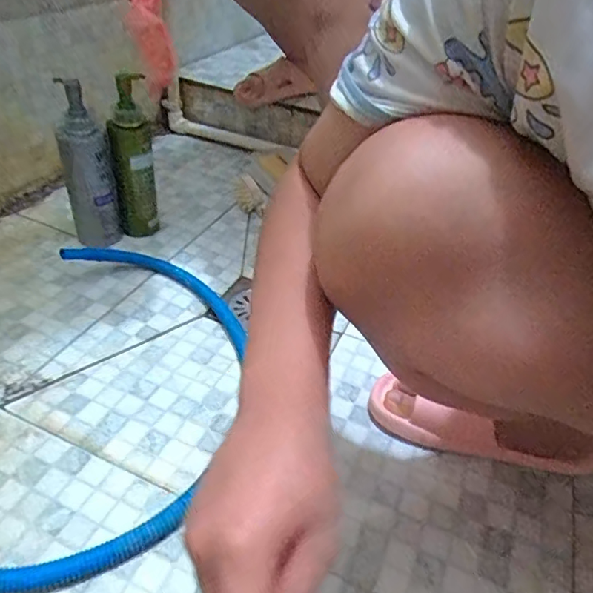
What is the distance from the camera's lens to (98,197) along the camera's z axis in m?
0.766

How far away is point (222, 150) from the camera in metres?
1.083

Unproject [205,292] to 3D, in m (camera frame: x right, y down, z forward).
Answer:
(-0.135, -0.006, 0.750)

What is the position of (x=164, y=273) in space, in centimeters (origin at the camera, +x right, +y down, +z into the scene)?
(-19.6, -3.5, 75.1)

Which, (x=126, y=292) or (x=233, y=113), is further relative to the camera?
(x=233, y=113)

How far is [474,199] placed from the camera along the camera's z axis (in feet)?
0.761

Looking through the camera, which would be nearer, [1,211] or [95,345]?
[95,345]

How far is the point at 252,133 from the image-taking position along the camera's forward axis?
1.013 m

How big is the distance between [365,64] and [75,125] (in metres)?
0.521

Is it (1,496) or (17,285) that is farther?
(17,285)

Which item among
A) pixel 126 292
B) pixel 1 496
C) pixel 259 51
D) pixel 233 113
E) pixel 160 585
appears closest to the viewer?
pixel 160 585

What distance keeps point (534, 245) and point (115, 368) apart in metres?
0.514

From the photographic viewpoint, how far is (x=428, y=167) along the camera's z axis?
0.237 metres

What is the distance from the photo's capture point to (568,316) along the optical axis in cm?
24.4

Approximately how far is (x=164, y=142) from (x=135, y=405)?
70.4 centimetres

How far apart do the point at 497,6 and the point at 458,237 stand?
0.331ft

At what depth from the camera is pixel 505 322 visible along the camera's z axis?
0.245 metres

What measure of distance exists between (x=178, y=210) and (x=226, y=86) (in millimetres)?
373

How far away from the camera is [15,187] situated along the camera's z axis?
83.4 centimetres

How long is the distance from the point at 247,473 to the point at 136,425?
0.353 m

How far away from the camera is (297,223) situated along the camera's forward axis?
1.225 ft

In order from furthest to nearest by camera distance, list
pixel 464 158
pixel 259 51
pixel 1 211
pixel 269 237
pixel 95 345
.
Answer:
pixel 259 51 → pixel 1 211 → pixel 95 345 → pixel 269 237 → pixel 464 158

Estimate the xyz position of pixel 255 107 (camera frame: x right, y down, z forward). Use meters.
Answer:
(-0.082, -0.377, 1.006)
